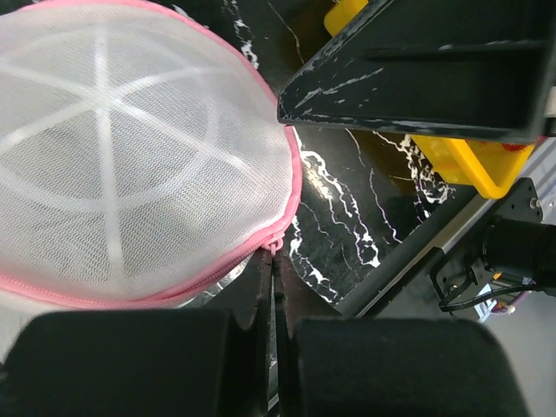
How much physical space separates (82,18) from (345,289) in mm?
290

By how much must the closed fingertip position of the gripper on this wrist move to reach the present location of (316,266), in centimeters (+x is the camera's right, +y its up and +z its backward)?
(3.7, -3.2, -16.9)

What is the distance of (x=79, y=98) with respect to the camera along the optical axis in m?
0.127

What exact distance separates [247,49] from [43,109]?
18.6cm

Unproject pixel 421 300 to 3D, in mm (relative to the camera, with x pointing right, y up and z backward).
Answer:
(160, -99, -378)

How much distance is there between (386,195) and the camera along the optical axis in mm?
346

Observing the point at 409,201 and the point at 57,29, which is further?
the point at 409,201

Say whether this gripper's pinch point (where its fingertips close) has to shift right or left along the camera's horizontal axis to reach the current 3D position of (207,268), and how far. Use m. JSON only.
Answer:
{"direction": "left", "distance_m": 0.026}

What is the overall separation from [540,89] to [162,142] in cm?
12.2

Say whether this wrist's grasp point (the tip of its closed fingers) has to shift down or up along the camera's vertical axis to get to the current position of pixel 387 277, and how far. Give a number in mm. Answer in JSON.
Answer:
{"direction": "down", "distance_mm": 52}

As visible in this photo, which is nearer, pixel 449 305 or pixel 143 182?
pixel 143 182

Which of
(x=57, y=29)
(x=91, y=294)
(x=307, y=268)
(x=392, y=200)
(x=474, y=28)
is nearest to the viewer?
(x=474, y=28)

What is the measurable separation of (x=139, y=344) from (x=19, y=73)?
0.141 metres

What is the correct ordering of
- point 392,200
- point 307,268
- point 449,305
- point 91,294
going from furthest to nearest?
point 449,305 → point 392,200 → point 307,268 → point 91,294

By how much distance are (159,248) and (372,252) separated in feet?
0.860

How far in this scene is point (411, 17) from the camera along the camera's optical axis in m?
0.099

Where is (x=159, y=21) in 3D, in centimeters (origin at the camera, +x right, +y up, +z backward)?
(-5.7, 9.1, -16.0)

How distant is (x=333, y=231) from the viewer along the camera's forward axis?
0.322m

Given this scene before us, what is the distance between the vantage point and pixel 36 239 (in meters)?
0.113

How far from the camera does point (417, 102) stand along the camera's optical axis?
0.103 metres

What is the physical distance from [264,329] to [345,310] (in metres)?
0.294

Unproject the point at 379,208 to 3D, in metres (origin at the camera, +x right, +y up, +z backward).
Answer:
(0.101, 0.003, -0.343)

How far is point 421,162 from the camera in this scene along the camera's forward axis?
0.362 m

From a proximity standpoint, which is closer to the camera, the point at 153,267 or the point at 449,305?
the point at 153,267

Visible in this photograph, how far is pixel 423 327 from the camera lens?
0.033 metres

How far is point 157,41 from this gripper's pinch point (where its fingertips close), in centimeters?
11.0

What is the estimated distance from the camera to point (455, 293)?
382mm
